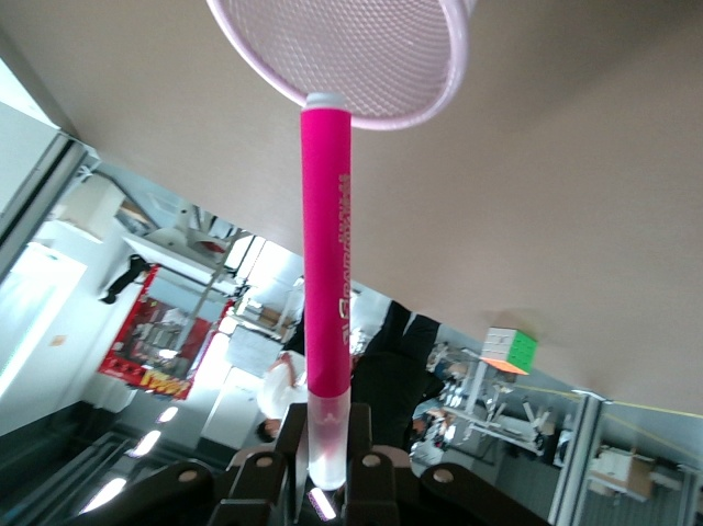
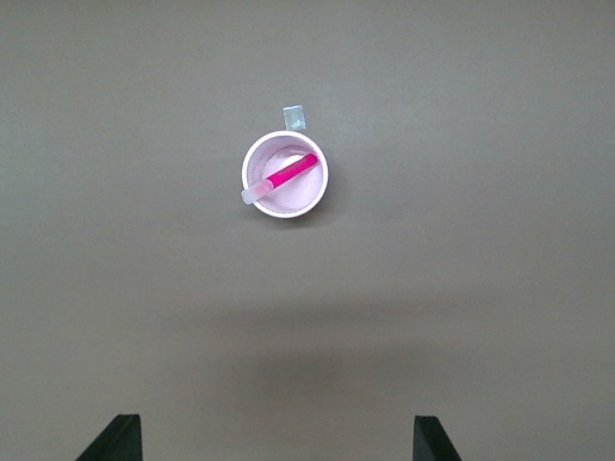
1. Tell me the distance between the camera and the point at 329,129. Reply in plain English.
It's roughly 22.3 inches from the lens.
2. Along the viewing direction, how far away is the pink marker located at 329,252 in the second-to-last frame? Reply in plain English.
That's 5.1 inches.
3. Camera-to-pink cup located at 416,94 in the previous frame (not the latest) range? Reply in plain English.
Its depth is about 6.5 inches.
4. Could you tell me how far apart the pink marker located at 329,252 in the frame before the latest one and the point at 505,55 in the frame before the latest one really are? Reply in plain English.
About 6.9 inches apart.
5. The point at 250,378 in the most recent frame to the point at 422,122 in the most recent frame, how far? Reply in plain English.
That's roughly 15.4 inches.
